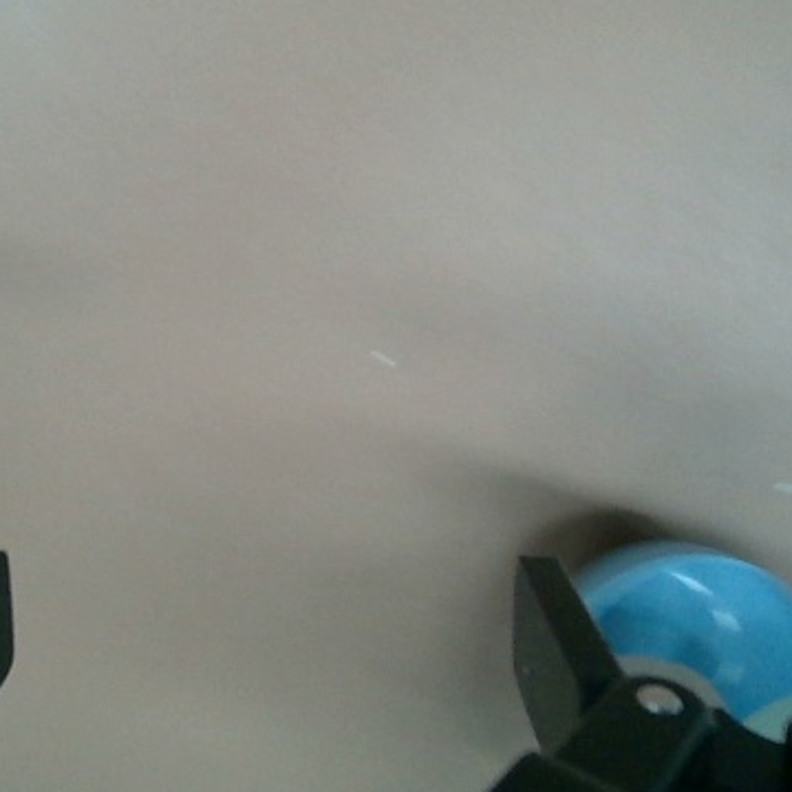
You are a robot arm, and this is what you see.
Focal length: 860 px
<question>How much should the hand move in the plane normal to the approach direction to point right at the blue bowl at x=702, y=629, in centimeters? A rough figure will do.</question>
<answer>right by 21, down by 15</answer>
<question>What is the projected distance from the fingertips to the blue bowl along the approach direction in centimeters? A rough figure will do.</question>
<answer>27</answer>
